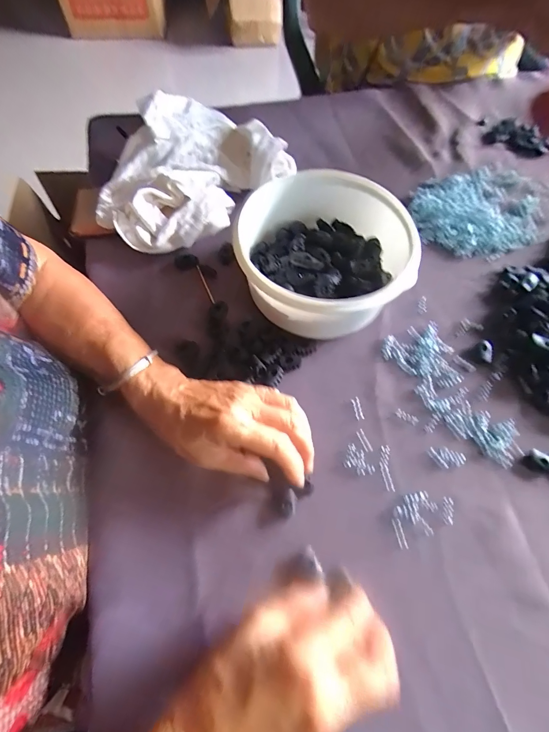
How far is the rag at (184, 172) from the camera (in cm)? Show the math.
Opposite edges: (138, 104), (295, 174)
Actual size ≈ 20.7 cm
Size in the image = √((295 - 138)² + (174 - 104)²) = 172 px
Focal length ≈ 340 px
Depth = focal length · actual size / size in the image = 340 · 20.7 / 172 = 40.9 cm
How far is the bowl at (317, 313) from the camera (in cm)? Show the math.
Opposite edges: (233, 250), (421, 250)
Actual size ≈ 18.6 cm
Size in the image = 421 - 233 = 188 px
Depth = focal length · actual size / size in the image = 340 · 18.6 / 188 = 33.6 cm
